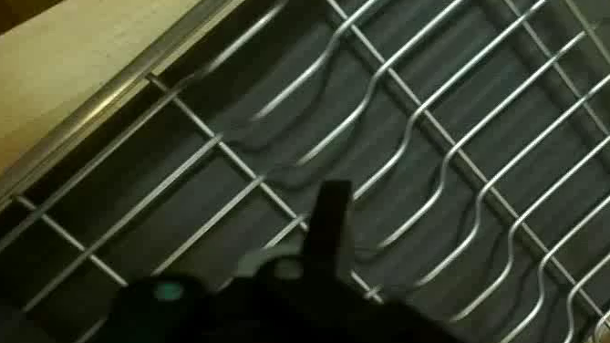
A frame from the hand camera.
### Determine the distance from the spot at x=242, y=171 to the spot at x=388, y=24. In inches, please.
The segment joining the spot at x=242, y=171 and the spot at x=388, y=24 has a length of 4.5 inches.

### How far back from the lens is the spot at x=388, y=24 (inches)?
The range from the camera to the spot at x=388, y=24 is 14.3 inches.

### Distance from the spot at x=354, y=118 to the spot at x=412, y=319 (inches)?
Measured point to point, the spot at x=412, y=319 and the spot at x=354, y=118 are 11.2 inches apart.

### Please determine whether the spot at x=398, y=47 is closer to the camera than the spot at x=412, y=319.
No.

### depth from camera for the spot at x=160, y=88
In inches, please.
From the viewpoint of this photo, the spot at x=160, y=88 is 13.9 inches away.

